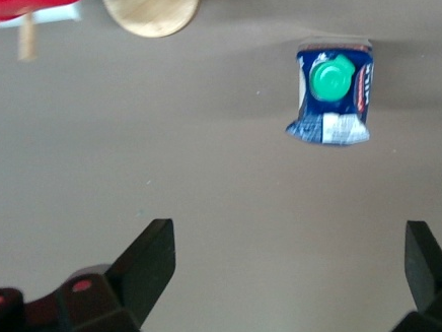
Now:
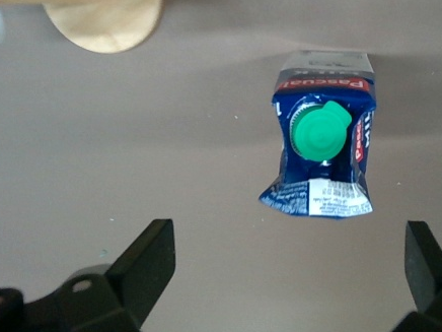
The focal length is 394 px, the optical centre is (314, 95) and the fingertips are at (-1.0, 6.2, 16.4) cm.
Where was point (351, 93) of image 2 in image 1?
[354, 52]
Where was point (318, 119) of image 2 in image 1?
[331, 69]
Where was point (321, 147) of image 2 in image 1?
[332, 90]
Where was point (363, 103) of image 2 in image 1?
[363, 59]
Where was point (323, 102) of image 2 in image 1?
[334, 56]
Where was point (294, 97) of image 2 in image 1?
[313, 54]
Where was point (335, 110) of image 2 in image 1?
[343, 61]
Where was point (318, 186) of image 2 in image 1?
[330, 120]
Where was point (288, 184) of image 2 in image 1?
[308, 118]
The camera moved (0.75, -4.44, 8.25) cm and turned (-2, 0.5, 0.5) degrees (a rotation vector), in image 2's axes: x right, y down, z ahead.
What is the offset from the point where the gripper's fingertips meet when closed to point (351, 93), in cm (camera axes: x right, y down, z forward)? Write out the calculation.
In image 1: (354, 52)
Lens distortion: small
Without the rotation = (354, 52) rotated by (2, -0.5, -0.5) degrees = (350, 38)
Shift in y = 38 - 93 = -55 px
Pixels from centre = 38 - 95 = -57 px
Depth = (focal length × move down - pixels from centre × move ahead) / shift = (394 × (-4.44) - (-57) × 8.25) / (-55) = (-1749.36 - (-470.25)) / (-55) = -1279.11 / (-55) = 23.3 cm
Right of the camera = (x - centre x) × depth / focal length = (351 - 314) × 23.3 / 394 = 2.2 cm
Down from the camera = (y - centre y) × depth / focal length = (93 - 95) × 23.3 / 394 = -0.1 cm
Offset = (right, down, depth) - fingertips = (2.2, -0.1, 23.3) - (-1.0, 6.2, 16.4) = (3.2, -6.3, 6.9) cm
Would closing now pinch that exact spot? no
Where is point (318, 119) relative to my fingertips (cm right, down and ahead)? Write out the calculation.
In image 1: (331, 69)
Lens distortion: small
Without the rotation = (331, 69) rotated by (2, -0.5, -0.5) degrees = (327, 55)
Shift in y = 55 - 119 = -64 px
Pixels from centre = 55 - 95 = -40 px
Depth = (focal length × move down - pixels from centre × move ahead) / shift = (394 × (-4.44) - (-40) × 8.25) / (-64) = (-1749.36 - (-330)) / (-64) = -1419.36 / (-64) = 22.2 cm
Right of the camera = (x - centre x) × depth / focal length = (318 - 314) × 22.2 / 394 = 0.2 cm
Down from the camera = (y - centre y) × depth / focal length = (119 - 95) × 22.2 / 394 = 1.4 cm
Offset = (right, down, depth) - fingertips = (0.2, 1.4, 22.2) - (-1.0, 6.2, 16.4) = (1.2, -4.8, 5.8) cm
Would closing now pinch that exact spot? no
